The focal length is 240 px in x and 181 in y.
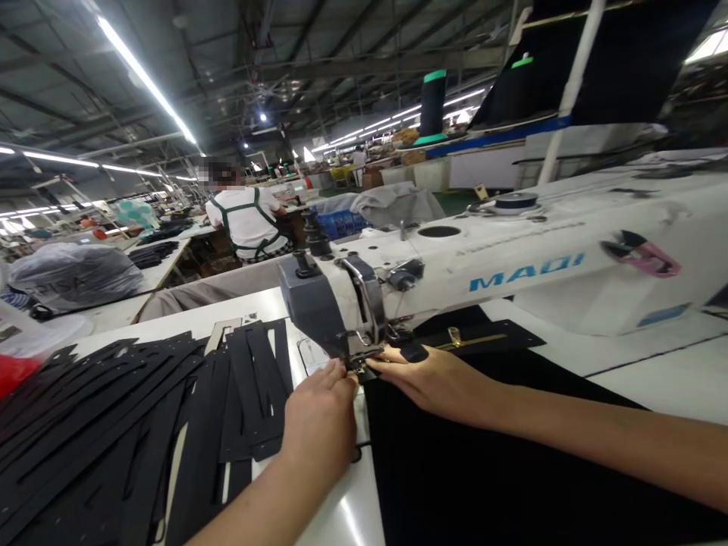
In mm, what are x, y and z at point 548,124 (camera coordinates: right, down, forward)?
(326, -366, 550)

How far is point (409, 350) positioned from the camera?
205 millimetres

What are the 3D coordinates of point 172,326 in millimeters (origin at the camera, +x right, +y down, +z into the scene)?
(-406, 156, 422)

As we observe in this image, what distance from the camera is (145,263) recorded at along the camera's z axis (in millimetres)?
980

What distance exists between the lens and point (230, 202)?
1198 mm

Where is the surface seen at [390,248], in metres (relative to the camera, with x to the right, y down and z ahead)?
(0.019, -0.026, 0.199)

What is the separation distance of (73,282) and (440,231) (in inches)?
41.44

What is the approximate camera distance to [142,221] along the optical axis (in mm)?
1828

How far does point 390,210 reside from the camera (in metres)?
1.437

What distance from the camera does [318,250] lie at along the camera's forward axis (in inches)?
7.70

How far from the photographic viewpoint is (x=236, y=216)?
120.7 centimetres

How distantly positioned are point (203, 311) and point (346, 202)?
1.548m

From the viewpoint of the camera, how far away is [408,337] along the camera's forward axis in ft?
0.746

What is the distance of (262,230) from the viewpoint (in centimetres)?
126.7
